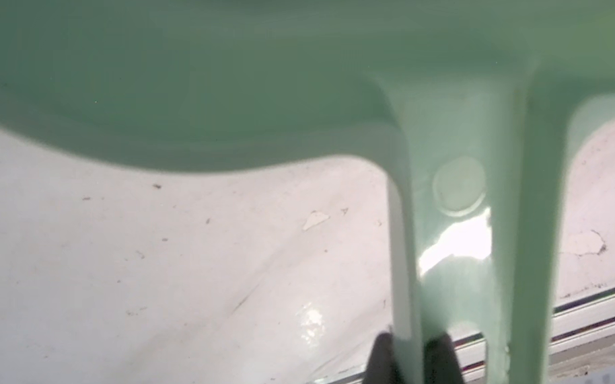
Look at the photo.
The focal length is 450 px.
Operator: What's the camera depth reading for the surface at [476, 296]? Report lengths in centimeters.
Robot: approx. 8 centimetres
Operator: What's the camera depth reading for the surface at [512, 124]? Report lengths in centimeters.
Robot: approx. 7 centimetres
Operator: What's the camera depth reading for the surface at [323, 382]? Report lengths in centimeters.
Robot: approx. 24 centimetres
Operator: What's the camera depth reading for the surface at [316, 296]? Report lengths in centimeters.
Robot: approx. 18 centimetres
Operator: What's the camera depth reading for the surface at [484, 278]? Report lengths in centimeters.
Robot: approx. 8 centimetres
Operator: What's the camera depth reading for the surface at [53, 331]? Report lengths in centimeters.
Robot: approx. 19 centimetres
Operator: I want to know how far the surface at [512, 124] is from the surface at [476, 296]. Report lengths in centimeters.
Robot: approx. 3 centimetres
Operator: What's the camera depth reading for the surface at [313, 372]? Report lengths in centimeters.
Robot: approx. 23 centimetres
